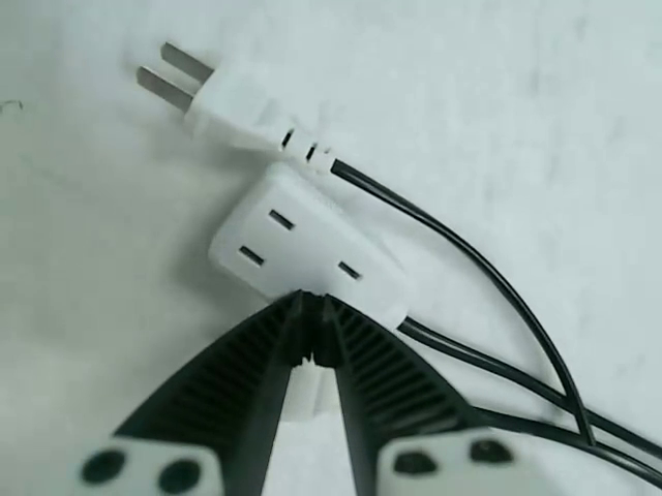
Q: Measure the straight-line distance from the point at column 394, row 72 to the point at column 395, row 448.
Options: 12.1 cm | 2.7 cm | 4.4 cm | 7.3 cm
A: 12.1 cm
Q: what is distance of the point at column 607, row 384 to the camera
Options: 18.4 cm | 4.7 cm | 9.3 cm
A: 18.4 cm
Q: So how far away from us is the point at column 360, row 218 in this picture?
Options: 32.4 cm | 65.1 cm | 16.1 cm | 131.0 cm
A: 16.1 cm
